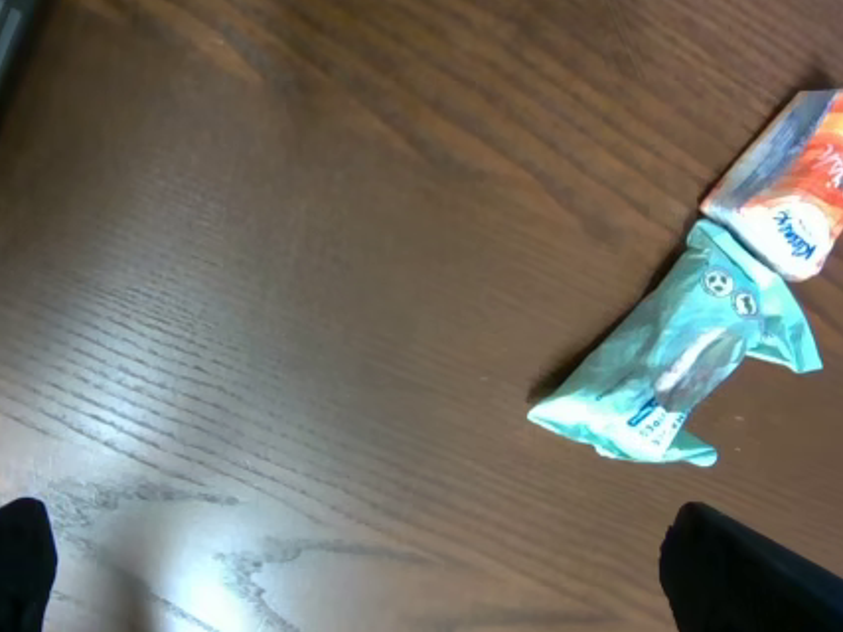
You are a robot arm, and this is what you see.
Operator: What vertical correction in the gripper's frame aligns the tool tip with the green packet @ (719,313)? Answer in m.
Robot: Down 0.053 metres.
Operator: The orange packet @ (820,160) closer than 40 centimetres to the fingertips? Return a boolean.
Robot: True
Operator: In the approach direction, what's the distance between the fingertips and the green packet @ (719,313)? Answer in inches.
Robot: 7.2 inches.
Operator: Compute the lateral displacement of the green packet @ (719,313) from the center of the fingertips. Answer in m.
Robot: Right 0.163 metres.
